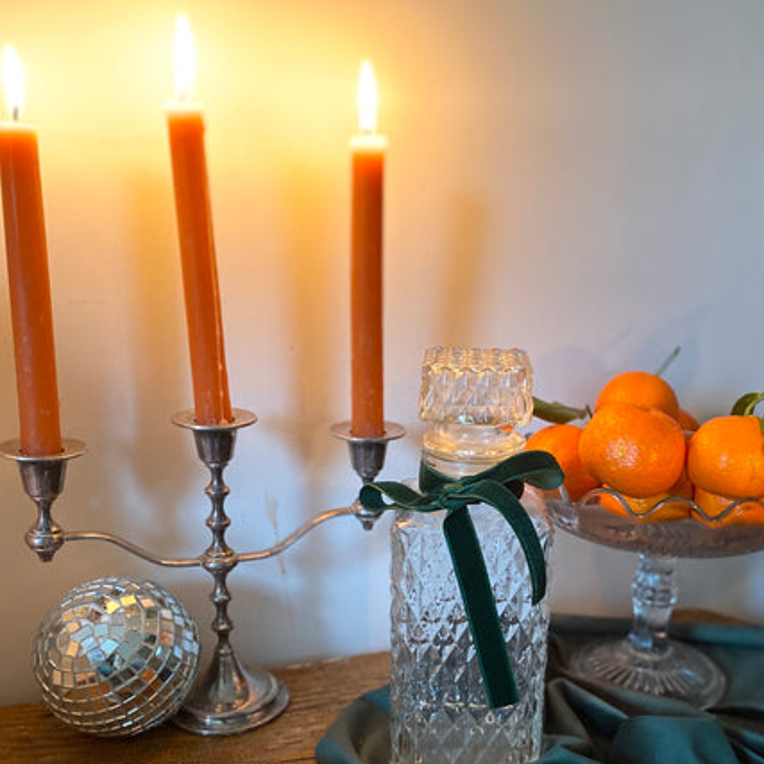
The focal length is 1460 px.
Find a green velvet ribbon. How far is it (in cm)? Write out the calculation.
Position in the image: (469, 546)
Edges: (467, 476), (509, 705)
Span in pixels = √((509 - 467)² + (705 - 476)²) = 233 px
Physical span ≈ 12.9 cm
Distance = focal length × physical span / span in pixels = 1460 × 12.9 / 233 = 80.8 cm
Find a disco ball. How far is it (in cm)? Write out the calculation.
Position in the image: (117, 655)
Edges: (42, 687), (194, 623)
Span in pixels = √((194 - 42)² + (687 - 623)²) = 165 px
Physical span ≈ 9.9 cm
Distance = focal length × physical span / span in pixels = 1460 × 9.9 / 165 = 87.6 cm
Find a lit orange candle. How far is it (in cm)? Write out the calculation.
Position in the image: (195, 242)
Edges: (178, 20), (213, 421)
Span in pixels = √((213 - 178)² + (421 - 20)²) = 403 px
Physical span ≈ 23.3 cm
Distance = focal length × physical span / span in pixels = 1460 × 23.3 / 403 = 84.4 cm
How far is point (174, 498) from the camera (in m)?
0.982
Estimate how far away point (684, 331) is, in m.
1.111
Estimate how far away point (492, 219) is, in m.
1.017
